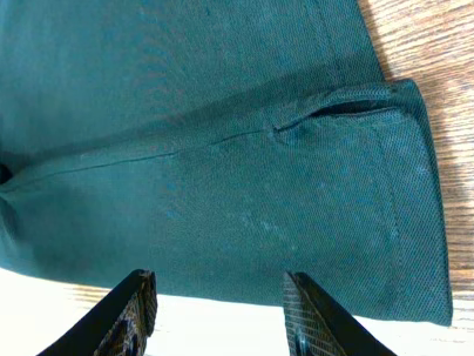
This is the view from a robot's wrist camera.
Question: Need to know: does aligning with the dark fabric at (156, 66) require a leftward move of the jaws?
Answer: yes

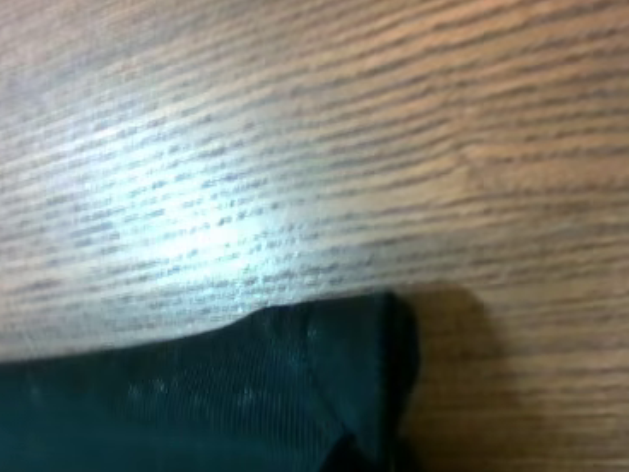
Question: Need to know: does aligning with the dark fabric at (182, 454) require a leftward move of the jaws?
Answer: yes

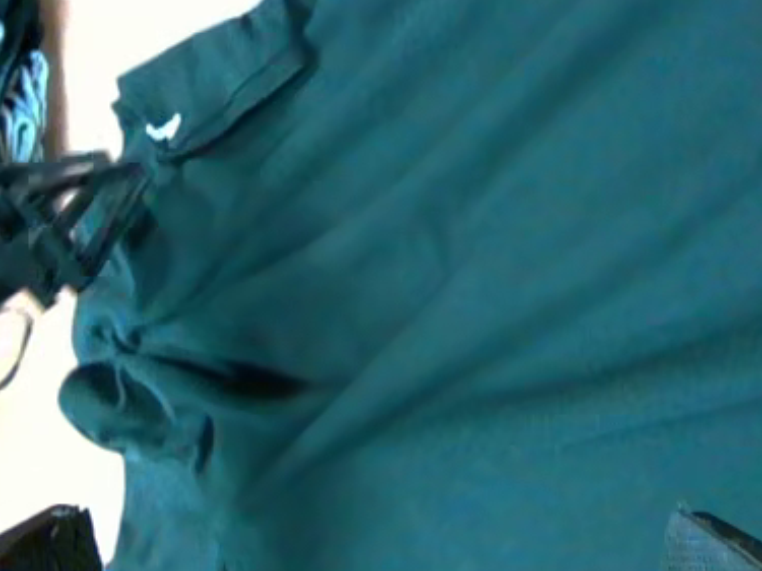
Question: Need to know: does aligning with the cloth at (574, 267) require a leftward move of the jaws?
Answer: no

